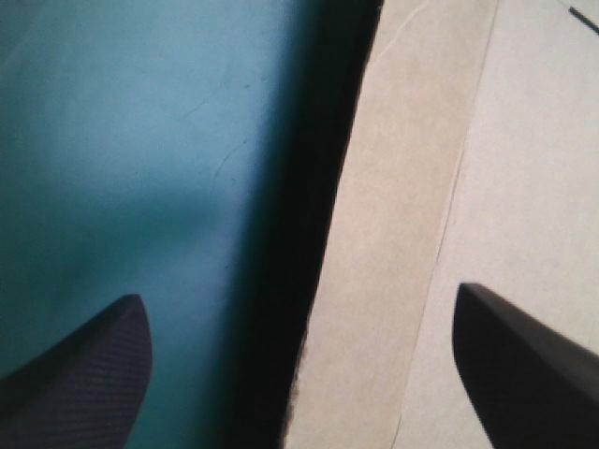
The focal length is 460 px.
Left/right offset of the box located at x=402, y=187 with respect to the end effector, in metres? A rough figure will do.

Right: 0.05 metres

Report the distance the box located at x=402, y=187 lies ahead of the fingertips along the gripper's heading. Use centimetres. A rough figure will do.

9 centimetres

